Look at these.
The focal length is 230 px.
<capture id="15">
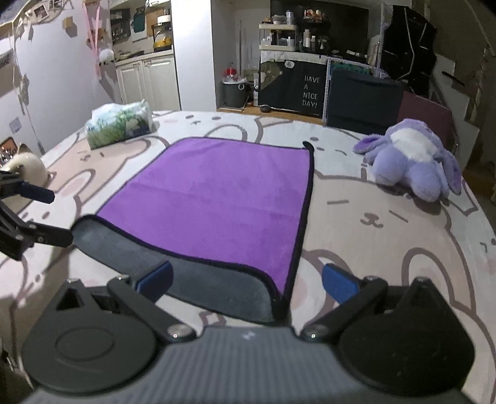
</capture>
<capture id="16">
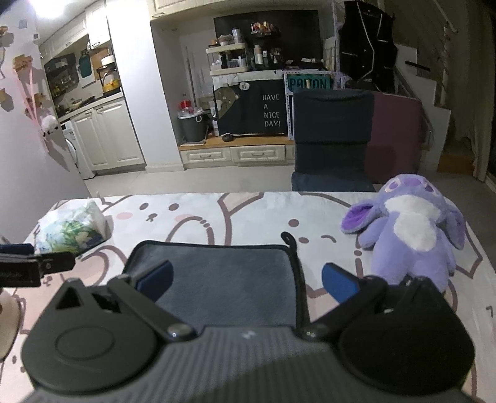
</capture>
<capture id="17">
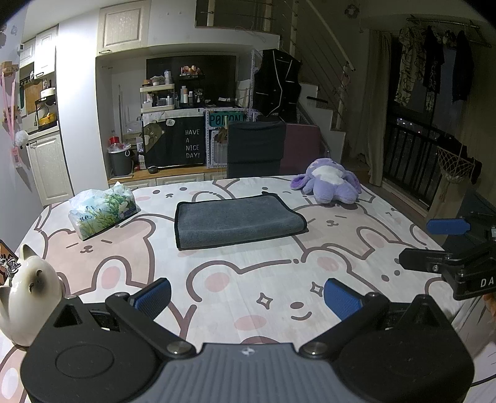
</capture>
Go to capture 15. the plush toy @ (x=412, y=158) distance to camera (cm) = 30.9
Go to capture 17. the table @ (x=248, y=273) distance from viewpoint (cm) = 43.4
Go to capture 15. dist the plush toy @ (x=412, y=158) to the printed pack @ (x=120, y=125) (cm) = 62.8
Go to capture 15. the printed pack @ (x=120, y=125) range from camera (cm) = 47.8
